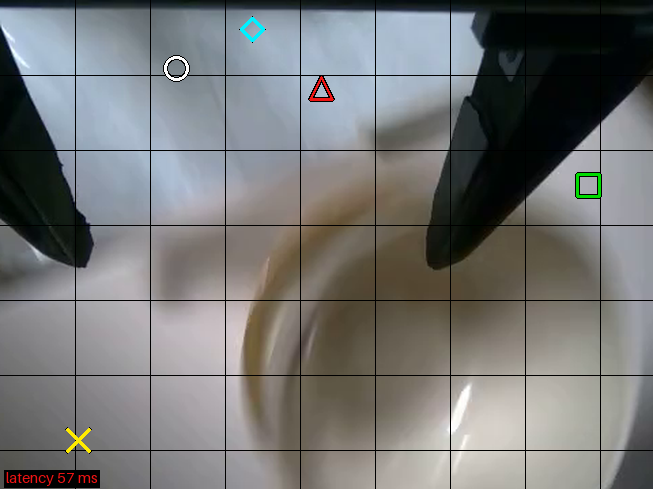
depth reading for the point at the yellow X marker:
17.0 cm
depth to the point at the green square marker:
27.1 cm
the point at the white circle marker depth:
55.3 cm
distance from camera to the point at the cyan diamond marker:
59.0 cm
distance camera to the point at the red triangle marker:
63.2 cm
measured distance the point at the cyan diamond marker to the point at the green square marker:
47.9 cm
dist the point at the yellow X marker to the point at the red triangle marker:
55.8 cm
